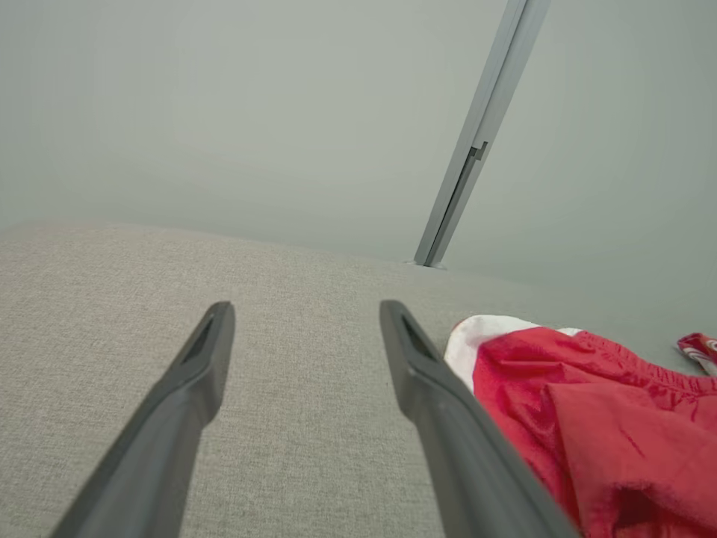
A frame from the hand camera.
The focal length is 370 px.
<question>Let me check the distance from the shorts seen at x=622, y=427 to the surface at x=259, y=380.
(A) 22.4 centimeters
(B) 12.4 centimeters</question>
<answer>(A)</answer>
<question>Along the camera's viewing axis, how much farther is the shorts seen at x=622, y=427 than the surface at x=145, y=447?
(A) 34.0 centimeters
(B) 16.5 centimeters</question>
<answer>(B)</answer>
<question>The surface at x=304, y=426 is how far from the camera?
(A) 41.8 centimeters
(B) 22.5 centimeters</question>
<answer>(B)</answer>
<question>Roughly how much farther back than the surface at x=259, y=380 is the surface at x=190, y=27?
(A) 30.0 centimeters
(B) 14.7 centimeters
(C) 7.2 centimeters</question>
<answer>(A)</answer>
